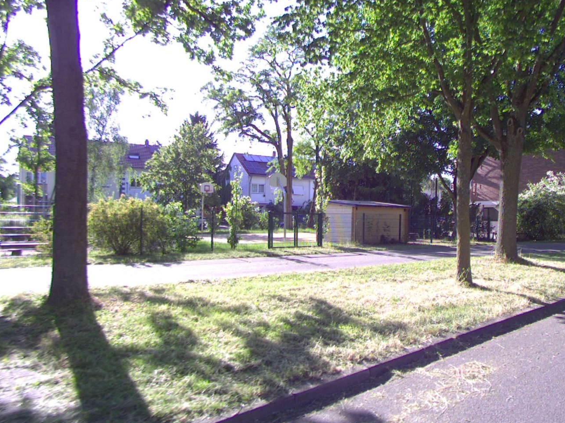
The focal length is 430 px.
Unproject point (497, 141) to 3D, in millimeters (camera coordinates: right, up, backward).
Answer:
(6564, 2056, -12951)

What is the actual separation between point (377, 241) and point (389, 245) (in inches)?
56.6

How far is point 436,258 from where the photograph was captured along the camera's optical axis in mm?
13399

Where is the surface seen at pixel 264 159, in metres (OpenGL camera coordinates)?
(-2.58, 7.15, -62.14)

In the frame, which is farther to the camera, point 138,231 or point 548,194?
point 548,194

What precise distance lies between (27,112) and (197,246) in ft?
78.7

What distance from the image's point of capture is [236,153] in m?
61.8

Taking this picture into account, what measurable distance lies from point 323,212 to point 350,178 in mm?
22962

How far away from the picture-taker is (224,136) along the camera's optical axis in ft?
136

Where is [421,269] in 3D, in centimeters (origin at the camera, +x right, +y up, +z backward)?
(366, -147, -1123)

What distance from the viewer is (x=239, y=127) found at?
37.1 meters

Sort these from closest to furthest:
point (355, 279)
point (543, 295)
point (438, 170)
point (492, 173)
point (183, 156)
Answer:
point (543, 295), point (355, 279), point (438, 170), point (183, 156), point (492, 173)

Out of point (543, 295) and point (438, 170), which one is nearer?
point (543, 295)

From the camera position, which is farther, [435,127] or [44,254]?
[435,127]

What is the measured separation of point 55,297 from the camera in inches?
248

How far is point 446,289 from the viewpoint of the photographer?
8.30 meters

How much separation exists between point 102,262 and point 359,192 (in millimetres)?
28124

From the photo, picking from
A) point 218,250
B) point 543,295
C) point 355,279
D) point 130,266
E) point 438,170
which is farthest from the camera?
point 438,170

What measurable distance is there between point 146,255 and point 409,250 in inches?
387

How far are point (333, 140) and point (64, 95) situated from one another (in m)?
32.4

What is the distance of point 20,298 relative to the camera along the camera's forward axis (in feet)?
23.2

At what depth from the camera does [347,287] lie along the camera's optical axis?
8.49 m

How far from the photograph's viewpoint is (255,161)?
6022 cm
